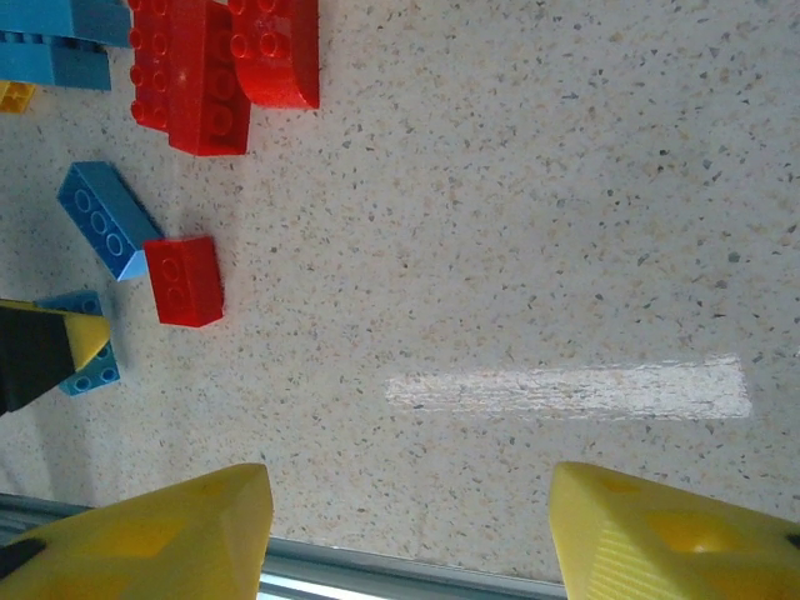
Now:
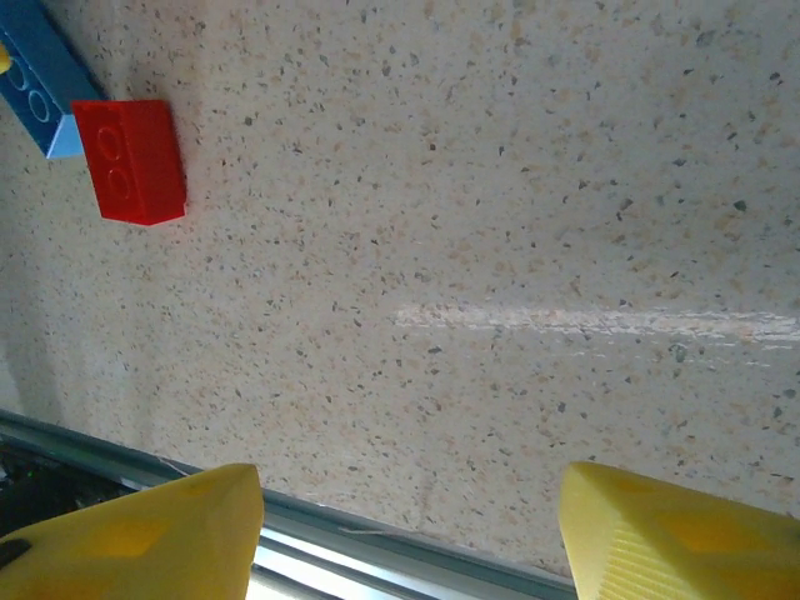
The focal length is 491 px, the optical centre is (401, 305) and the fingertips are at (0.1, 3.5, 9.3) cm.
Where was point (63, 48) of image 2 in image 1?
[131, 201]
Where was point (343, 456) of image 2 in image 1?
[352, 501]
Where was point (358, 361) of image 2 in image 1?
[361, 420]
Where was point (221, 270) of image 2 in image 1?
[251, 357]
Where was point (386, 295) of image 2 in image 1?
[380, 368]
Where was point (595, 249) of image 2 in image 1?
[518, 328]
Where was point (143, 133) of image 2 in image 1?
[196, 261]
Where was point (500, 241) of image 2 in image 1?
[456, 326]
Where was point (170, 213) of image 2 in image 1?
[213, 316]
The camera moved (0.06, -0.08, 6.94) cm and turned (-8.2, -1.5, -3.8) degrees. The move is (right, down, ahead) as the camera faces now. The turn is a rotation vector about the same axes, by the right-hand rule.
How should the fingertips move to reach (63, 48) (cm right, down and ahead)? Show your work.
In image 1: (131, 201)
Lens distortion: small
Without the rotation = (131, 201) rotated by (8.2, 1.5, 3.8) degrees = (146, 109)
Parallax in x = 146 - 63 = 83 px
Pixels from centre = 146 - 401 = -255 px
Depth = (focal length * move right - pixels from centre * move ahead) / parallax = (491 * 0.06 - (-255) * 6.94) / 83 = (29.46 - (-1769.7)) / 83 = 1799.16 / 83 = 21.7 cm
Right of the camera: about -15.2 cm
Down from the camera: about -11.5 cm
Offset = (right, down, depth) - fingertips = (-15.2, -11.5, 21.7) - (0.1, 3.5, 9.3) = (-15.3, -15.0, 12.4) cm
Would the fingertips close on that exact spot? no
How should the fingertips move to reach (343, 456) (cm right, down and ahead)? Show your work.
In image 1: (352, 501)
Lens distortion: small
Without the rotation = (352, 501) rotated by (8.2, 1.5, 3.8) degrees = (357, 420)
Parallax in y = 420 - 456 = -36 px
Pixels from centre = 420 - 305 = 115 px
Depth = (focal length * move down - pixels from centre * move ahead) / parallax = (491 * (-0.08) - 115 * 6.94) / (-36) = (-39.28 - 798.1) / (-36) = -837.38 / (-36) = 23.3 cm
Right of the camera = (x - centre x) * depth / focal length = (343 - 401) * 23.3 / 491 = -2.8 cm
Down from the camera = (y - centre y) * depth / focal length = (456 - 305) * 23.3 / 491 = 7.2 cm
Offset = (right, down, depth) - fingertips = (-2.8, 7.2, 23.3) - (0.1, 3.5, 9.3) = (-2.9, 3.7, 14.0) cm
Would the fingertips close on that exact spot? no
